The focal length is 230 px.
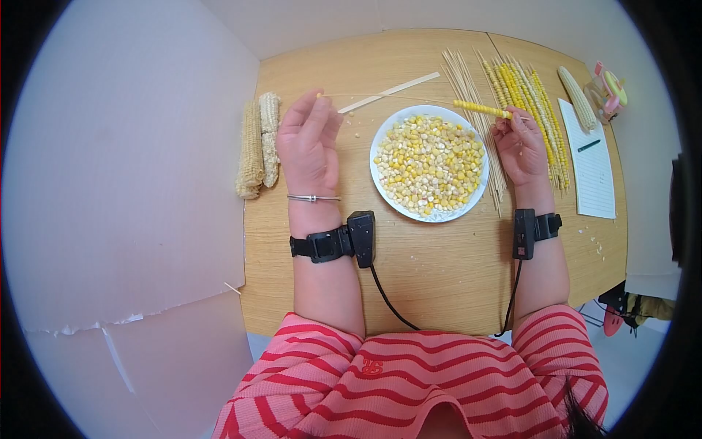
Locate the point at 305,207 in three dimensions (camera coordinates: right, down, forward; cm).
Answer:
(-4.5, -0.4, 25.7)

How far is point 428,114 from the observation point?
0.318 m

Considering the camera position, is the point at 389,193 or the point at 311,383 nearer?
the point at 311,383

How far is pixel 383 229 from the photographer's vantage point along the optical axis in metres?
0.342

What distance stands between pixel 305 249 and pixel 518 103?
44.4 centimetres

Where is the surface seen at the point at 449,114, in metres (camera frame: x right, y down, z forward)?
(0.165, -0.153, 0.305)

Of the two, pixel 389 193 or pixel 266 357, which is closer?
pixel 266 357

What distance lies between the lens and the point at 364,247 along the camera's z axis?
0.911 ft

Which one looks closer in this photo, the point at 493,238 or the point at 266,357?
the point at 266,357

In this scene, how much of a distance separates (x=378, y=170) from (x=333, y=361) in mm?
258

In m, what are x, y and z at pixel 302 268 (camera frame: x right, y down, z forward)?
(-0.053, 0.073, 0.274)

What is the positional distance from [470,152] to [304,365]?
1.119 feet

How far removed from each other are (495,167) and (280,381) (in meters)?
0.409

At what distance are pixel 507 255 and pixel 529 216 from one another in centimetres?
9.5

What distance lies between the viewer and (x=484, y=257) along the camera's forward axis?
0.302 m

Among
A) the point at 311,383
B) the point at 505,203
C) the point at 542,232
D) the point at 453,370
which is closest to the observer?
the point at 311,383

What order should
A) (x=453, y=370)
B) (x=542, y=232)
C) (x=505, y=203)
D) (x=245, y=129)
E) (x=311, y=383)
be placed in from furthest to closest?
(x=245, y=129), (x=505, y=203), (x=542, y=232), (x=453, y=370), (x=311, y=383)

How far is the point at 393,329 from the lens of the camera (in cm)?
32.2

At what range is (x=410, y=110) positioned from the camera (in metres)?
0.320

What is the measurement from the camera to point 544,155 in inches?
8.50

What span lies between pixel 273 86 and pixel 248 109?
0.107 m

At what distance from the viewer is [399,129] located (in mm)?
325

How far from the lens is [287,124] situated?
248mm
